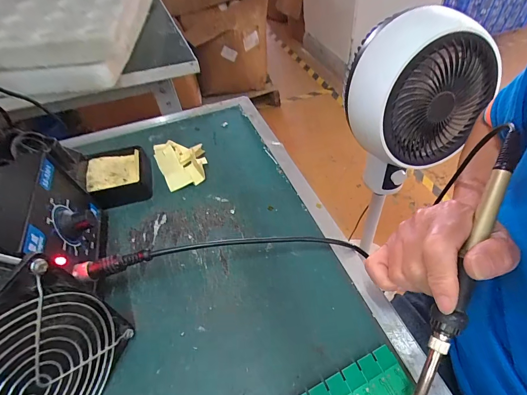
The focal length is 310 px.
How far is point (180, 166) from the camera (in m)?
0.367
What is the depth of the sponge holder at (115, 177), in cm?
35.5
